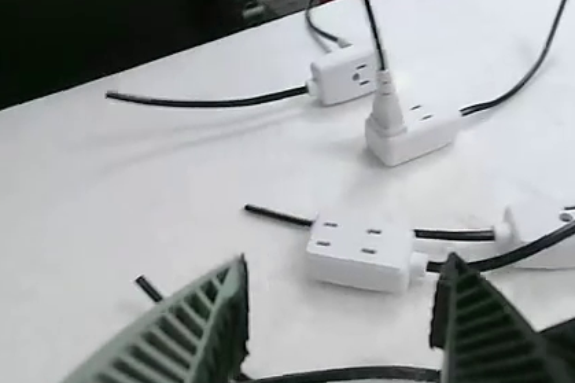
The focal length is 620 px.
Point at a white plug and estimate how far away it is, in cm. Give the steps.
Position in the image: (400, 135)
Endpoints: (371, 109), (440, 147)
Apparent size = sqrt((440 - 371)^2 + (147 - 109)^2) = 79 px
True size: about 4.7 cm
Distance = focal length * true size / apparent size = 620 * 4.7 / 79 = 36.9 cm
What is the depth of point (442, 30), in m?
0.463
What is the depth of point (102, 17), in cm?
70.6
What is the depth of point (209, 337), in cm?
10.3
